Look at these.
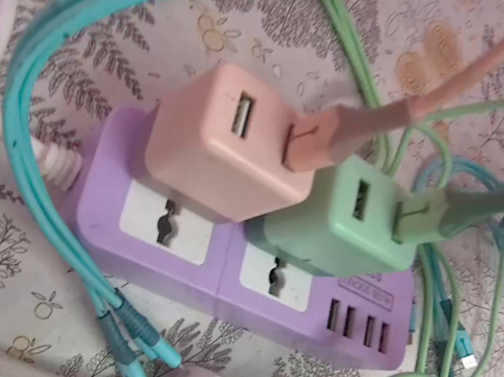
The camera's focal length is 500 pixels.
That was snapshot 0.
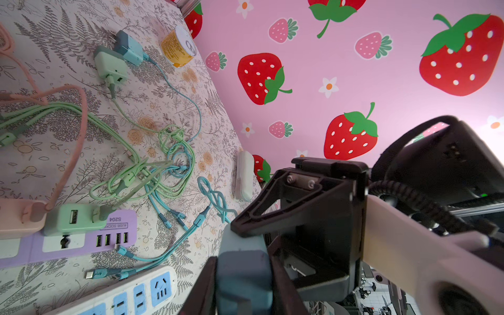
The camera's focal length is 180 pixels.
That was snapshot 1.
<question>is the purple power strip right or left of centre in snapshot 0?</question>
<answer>Right.</answer>
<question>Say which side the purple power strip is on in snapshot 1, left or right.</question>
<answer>Left.</answer>
